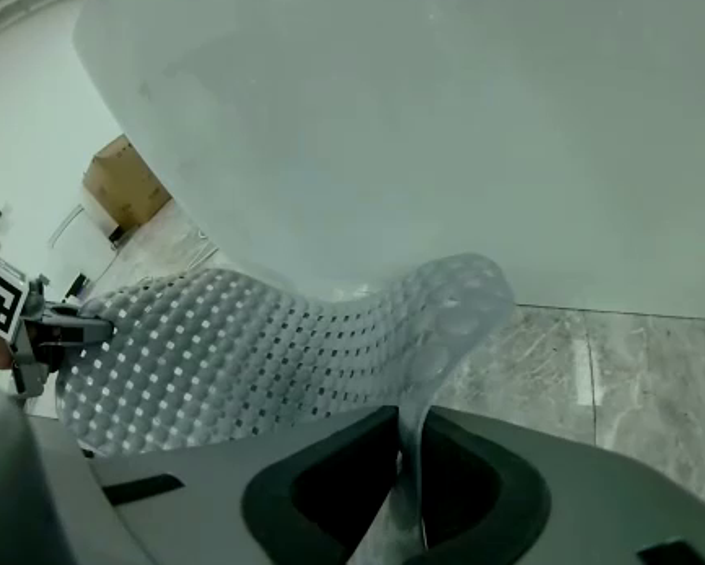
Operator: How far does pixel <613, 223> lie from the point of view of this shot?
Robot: About 13.9 cm
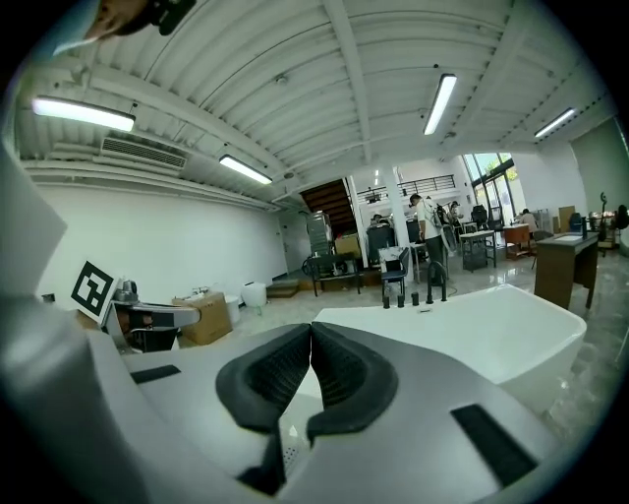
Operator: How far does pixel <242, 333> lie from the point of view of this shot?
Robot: About 190.7 cm
